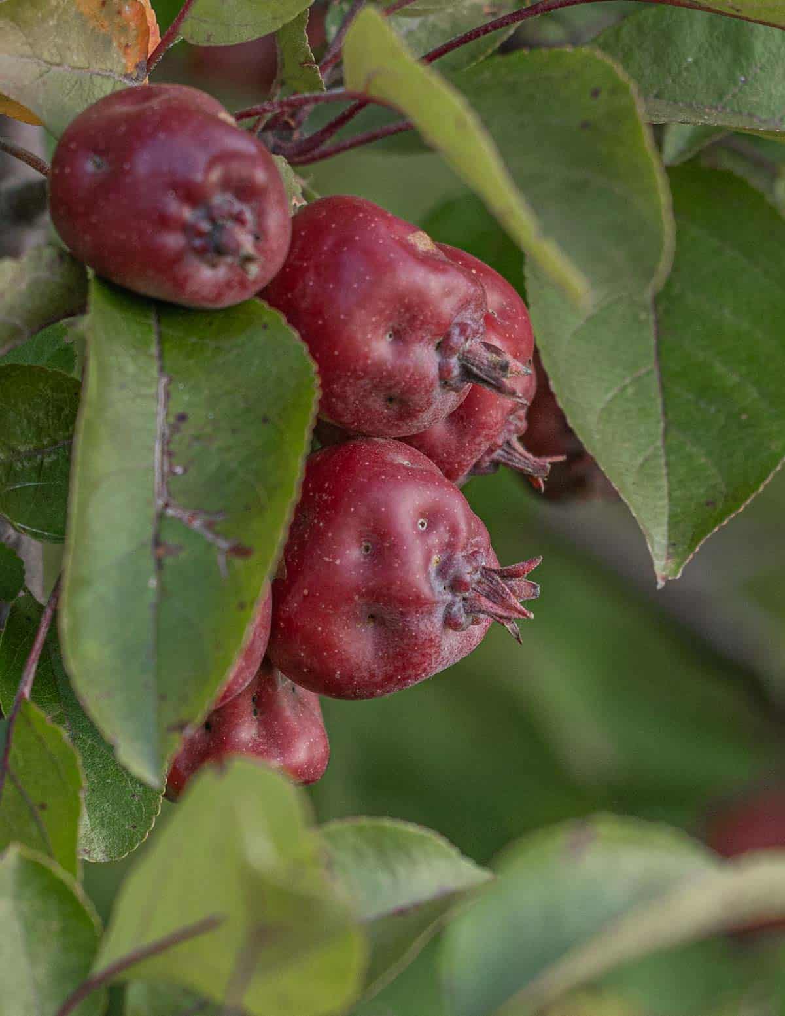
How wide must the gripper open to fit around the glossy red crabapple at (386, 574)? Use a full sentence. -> The real-world width of the glossy red crabapple at (386, 574) is close to 0.031 m.
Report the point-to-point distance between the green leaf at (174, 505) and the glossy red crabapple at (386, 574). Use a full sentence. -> In the real scene, the green leaf at (174, 505) and the glossy red crabapple at (386, 574) are separated by 0.034 m, point to point.
